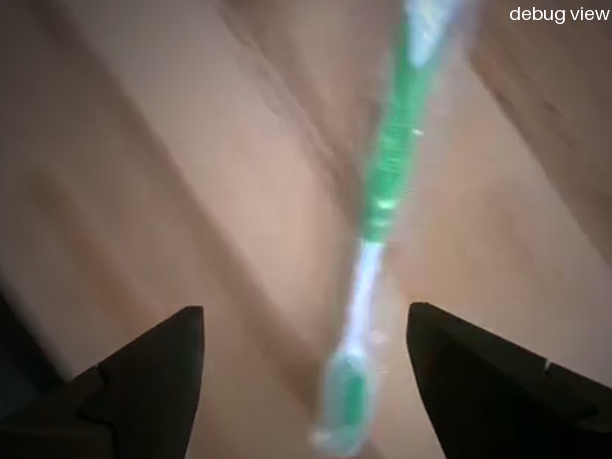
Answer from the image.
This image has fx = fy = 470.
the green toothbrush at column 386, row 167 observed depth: 13.9 centimetres
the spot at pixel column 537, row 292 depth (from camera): 13.8 centimetres
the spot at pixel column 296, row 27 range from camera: 13.9 centimetres
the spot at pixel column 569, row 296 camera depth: 13.6 centimetres
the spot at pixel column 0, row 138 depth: 17.3 centimetres
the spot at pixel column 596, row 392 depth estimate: 6.8 centimetres
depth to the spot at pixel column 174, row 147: 15.6 centimetres
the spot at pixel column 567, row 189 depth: 13.1 centimetres
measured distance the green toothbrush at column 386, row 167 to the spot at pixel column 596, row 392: 8.4 centimetres
